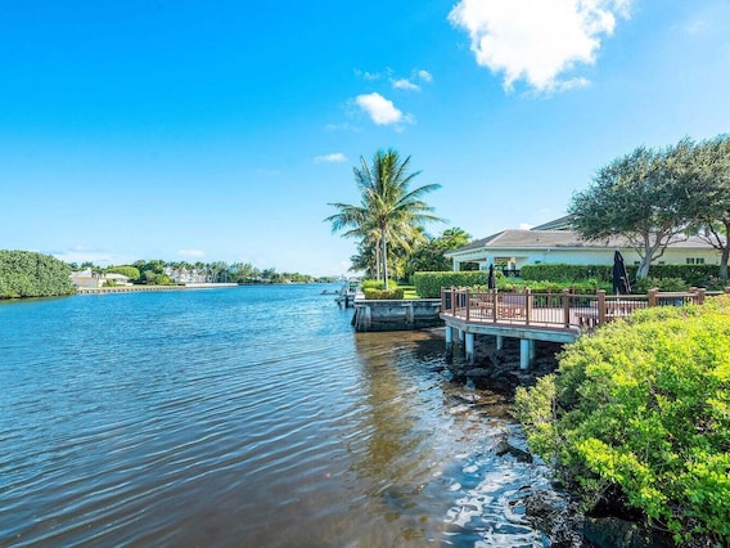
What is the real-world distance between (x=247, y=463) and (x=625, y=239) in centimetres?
2715

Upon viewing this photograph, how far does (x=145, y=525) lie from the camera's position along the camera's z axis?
16.8ft

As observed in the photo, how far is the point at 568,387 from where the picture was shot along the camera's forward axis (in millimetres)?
5925

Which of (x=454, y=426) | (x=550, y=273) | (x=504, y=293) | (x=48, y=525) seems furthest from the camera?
(x=550, y=273)

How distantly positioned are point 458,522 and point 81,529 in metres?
4.74

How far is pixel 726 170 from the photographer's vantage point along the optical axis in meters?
19.0

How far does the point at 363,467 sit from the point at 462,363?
7999 mm

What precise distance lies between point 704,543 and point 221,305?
2130 inches

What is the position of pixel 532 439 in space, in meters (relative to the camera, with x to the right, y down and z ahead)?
(2.05, 2.02, 4.86)

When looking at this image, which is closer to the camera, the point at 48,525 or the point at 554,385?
the point at 48,525

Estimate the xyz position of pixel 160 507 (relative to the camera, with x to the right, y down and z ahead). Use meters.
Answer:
(-2.80, 3.19, 5.49)

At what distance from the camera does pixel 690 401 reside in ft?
11.3

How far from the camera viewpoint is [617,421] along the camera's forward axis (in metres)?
3.83

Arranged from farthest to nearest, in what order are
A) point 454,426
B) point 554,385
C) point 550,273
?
1. point 550,273
2. point 454,426
3. point 554,385

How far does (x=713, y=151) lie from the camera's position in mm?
20053

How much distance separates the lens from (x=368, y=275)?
58436 millimetres

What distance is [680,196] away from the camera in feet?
64.1

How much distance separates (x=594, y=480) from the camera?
13.4 feet

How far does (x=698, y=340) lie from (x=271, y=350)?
15.6m

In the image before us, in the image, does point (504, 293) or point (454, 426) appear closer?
point (454, 426)

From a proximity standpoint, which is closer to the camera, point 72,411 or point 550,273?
point 72,411

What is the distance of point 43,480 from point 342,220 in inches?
1115

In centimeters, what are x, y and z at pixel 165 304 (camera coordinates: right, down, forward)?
(-2803, 426, 5637)
